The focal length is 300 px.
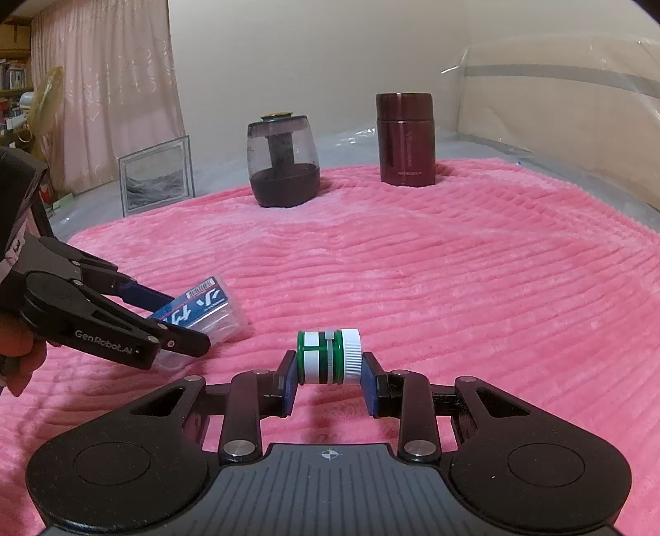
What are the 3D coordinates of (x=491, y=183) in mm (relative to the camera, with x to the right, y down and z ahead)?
(309, -190, 510)

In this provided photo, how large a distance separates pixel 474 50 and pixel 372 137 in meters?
0.70

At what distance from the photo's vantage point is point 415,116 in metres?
0.49

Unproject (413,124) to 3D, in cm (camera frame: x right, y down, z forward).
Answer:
(15.3, -28.9, 49.7)

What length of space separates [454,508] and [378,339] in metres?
0.19

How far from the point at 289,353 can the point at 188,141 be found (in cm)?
72.3

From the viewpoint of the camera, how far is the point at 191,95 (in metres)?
1.00

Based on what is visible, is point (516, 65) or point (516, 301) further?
point (516, 65)

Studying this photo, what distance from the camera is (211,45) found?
2.970 feet

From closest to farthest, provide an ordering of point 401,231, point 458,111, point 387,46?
point 401,231, point 387,46, point 458,111

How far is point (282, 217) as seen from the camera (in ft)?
1.47

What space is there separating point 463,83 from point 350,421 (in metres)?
1.53

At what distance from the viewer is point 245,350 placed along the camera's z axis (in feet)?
0.74

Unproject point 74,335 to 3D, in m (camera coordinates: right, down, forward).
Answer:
(-0.126, 0.025, 0.113)

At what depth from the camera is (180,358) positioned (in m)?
0.21

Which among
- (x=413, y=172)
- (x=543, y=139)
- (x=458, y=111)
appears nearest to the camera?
(x=413, y=172)

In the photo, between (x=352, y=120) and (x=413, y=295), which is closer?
(x=413, y=295)

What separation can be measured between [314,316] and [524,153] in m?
0.99

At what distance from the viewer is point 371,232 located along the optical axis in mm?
373

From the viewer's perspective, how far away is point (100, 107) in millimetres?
1412

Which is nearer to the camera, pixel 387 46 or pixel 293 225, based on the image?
pixel 293 225

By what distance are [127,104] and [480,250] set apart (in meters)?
2.22

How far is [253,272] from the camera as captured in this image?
1.039 feet
